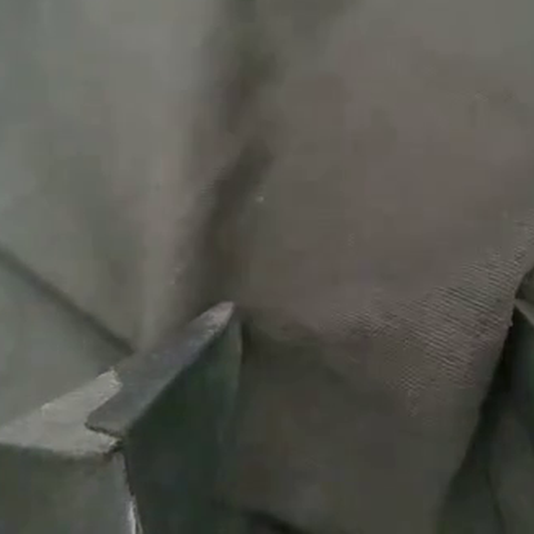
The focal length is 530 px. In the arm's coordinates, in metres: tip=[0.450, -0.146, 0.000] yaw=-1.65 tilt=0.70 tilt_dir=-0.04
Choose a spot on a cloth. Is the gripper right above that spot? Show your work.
Cloth: at (371, 139)
Going straight down, the gripper lands at: (370, 342)
Offset right in the picture ≈ 0.002 m
Offset up in the picture ≈ 0.050 m
Picture right, in the arm's axes = (cos(yaw), sin(yaw)) = (cos(-1.65), sin(-1.65)) = (-0.079, -0.997)
Picture up, in the arm's axes = (-sin(yaw), cos(yaw)) = (0.997, -0.079)
Move = offset right · picture right + offset up · picture up = 0.002 · (-0.079, -0.997) + 0.050 · (0.997, -0.079) = (0.050, -0.006) m
Goal = tip + move = (0.450, -0.146) + (0.050, -0.006) = (0.500, -0.152) m
Length of the move = √(0.050² + (-0.006)²) = 0.050 m
Lined up (within 0.02 m)? 0.050 ≥ 0.02, so no
